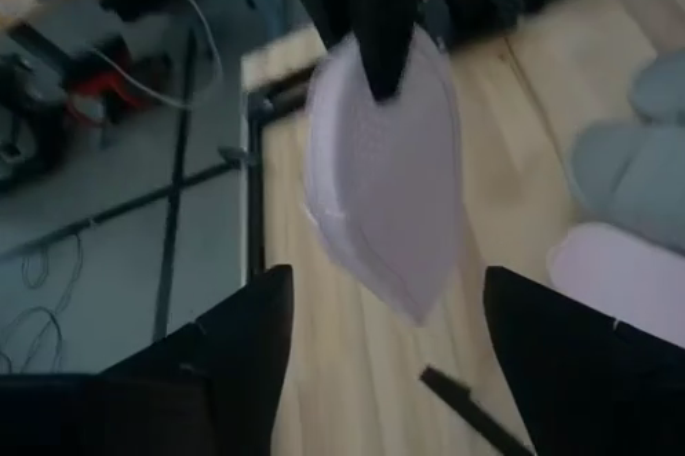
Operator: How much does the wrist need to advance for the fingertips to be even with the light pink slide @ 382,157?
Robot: ~12.1cm
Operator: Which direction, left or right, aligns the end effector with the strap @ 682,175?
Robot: Right
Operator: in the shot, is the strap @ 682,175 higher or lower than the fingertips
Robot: Higher
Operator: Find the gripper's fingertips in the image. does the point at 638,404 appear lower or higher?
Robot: Lower
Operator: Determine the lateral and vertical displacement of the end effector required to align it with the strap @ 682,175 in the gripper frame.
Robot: 24.2cm right / 3.3cm down
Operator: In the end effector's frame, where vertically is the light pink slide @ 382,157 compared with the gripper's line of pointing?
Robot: 0.5cm up
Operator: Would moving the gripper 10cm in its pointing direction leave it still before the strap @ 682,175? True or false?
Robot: True
